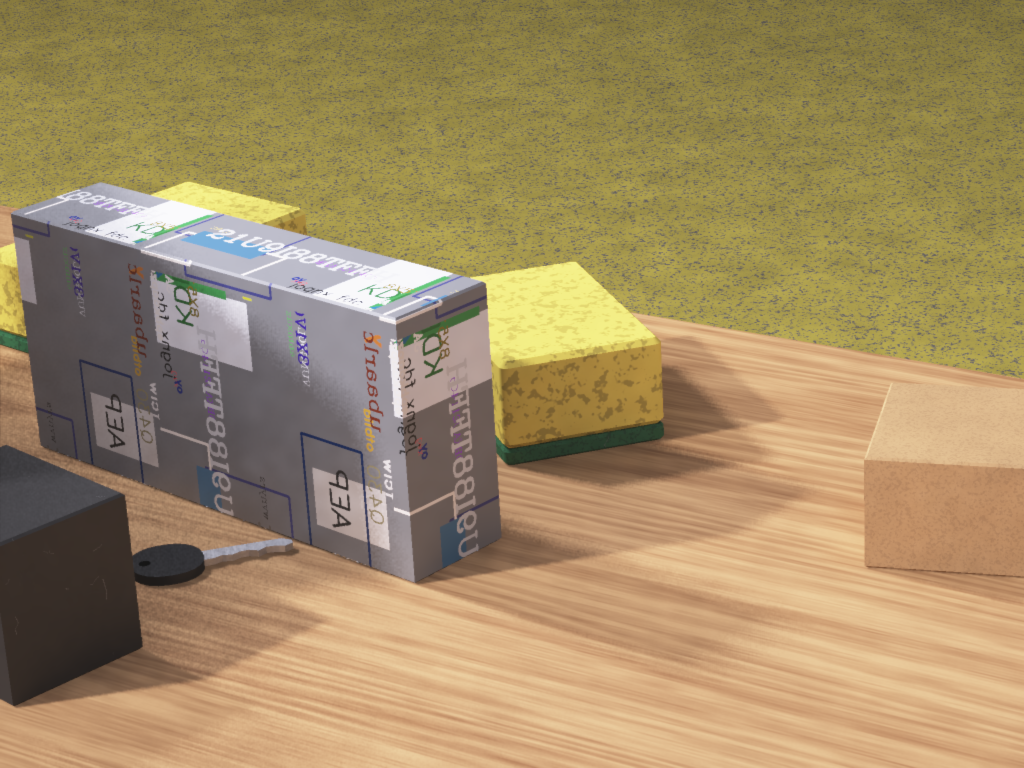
what is the distance from camera to the spot at [76, 85] minus the distance to the key near [193, 560]
Report lengths in centimetres. 287.8 cm
What's the distance from my viewpoint to the box near [264, 374], in centimetres? 86.0 cm
Camera-wise, the spot at [967, 249] or the sponge near [568, 366], which is closer? The sponge near [568, 366]
